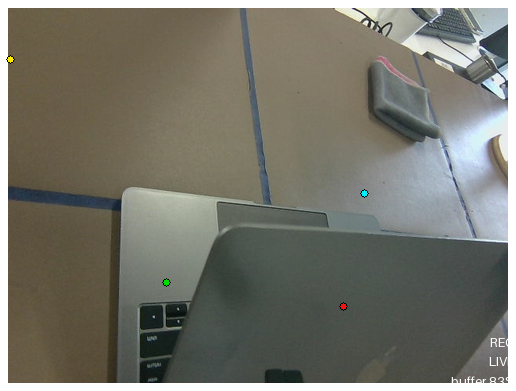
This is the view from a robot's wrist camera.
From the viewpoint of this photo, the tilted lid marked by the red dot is 19.6 cm away.
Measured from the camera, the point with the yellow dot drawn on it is 29.4 cm away.
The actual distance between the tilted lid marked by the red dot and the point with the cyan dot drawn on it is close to 29.9 cm.
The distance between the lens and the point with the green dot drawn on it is 28.6 cm.
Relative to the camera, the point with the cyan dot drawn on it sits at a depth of 47.4 cm.
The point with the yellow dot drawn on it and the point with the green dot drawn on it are 22.2 cm apart.
